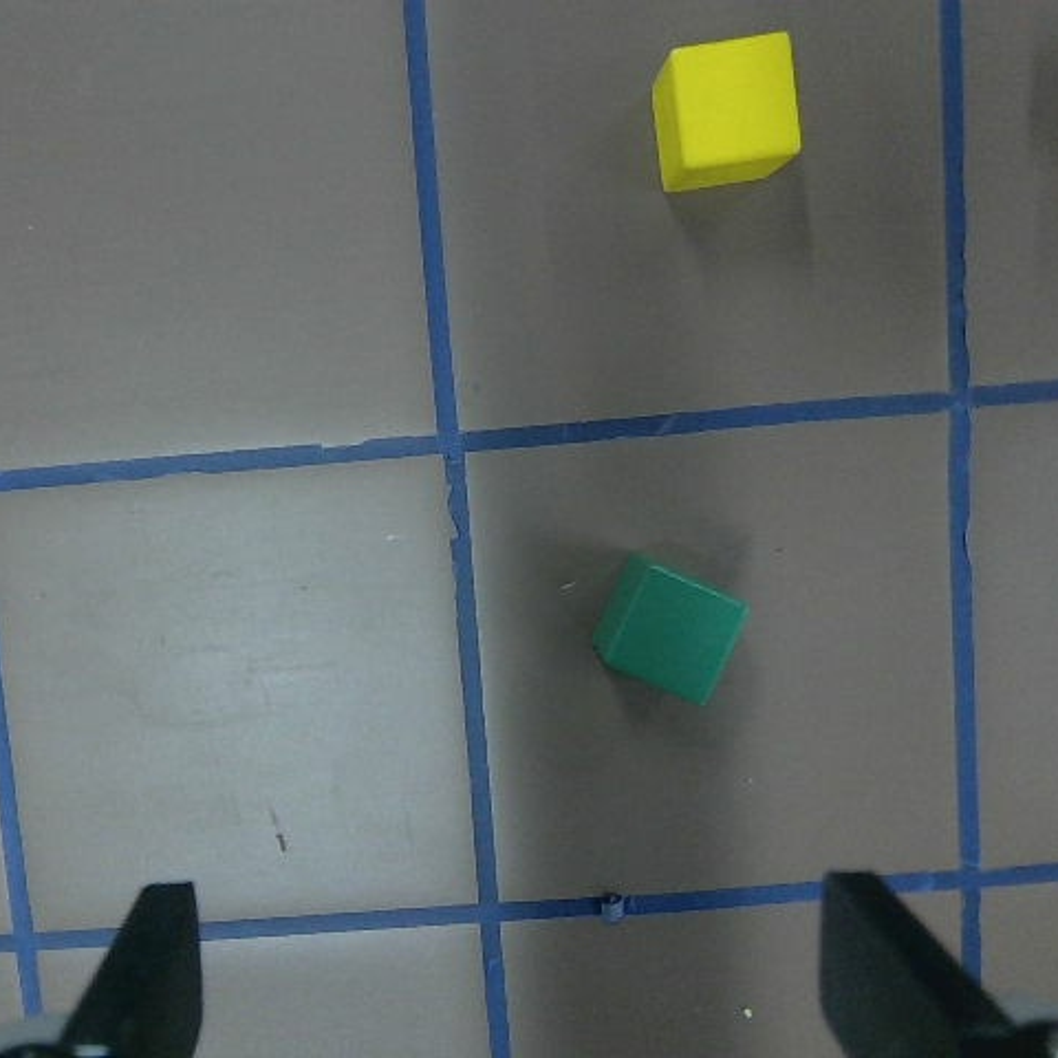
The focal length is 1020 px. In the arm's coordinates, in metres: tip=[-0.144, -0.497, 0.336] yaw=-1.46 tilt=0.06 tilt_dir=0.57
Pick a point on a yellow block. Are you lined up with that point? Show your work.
Yellow block: at (721, 98)
Going straight down, the gripper lands at: (471, 606)
Offset right in the image: about 0.107 m
Offset up in the image: about 0.220 m
Image right, in the arm's axes = (cos(yaw), sin(yaw)) = (cos(-1.46), sin(-1.46)) = (0.111, -0.994)
Image up, in the arm's axes = (-sin(yaw), cos(yaw)) = (0.994, 0.111)
Move = offset right * image right + offset up * image up = 0.107 * (0.111, -0.994) + 0.220 * (0.994, 0.111) = (0.231, -0.082) m
New position = tip + move = (-0.144, -0.497) + (0.231, -0.082) = (0.087, -0.579) m
Distance to move = sqrt(0.231^2 + (-0.082)^2) = 0.245 m
Lined up (within 0.02 m)? 0.245 >= 0.02, so no
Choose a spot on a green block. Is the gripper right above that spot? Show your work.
Green block: at (668, 629)
Going straight down, the gripper lands at: (471, 606)
Offset right in the image: about 0.086 m
Offset up in the image: about -0.005 m
Image right, in the arm's axes = (cos(yaw), sin(yaw)) = (cos(-1.46), sin(-1.46)) = (0.111, -0.994)
Image up, in the arm's axes = (-sin(yaw), cos(yaw)) = (0.994, 0.111)
Move = offset right * image right + offset up * image up = 0.086 * (0.111, -0.994) + (-0.005) * (0.994, 0.111) = (0.005, -0.086) m
New position = tip + move = (-0.144, -0.497) + (0.005, -0.086) = (-0.139, -0.583) m
Distance to move = sqrt(0.005^2 + (-0.086)^2) = 0.086 m
Lined up (within 0.02 m)? 0.086 >= 0.02, so no
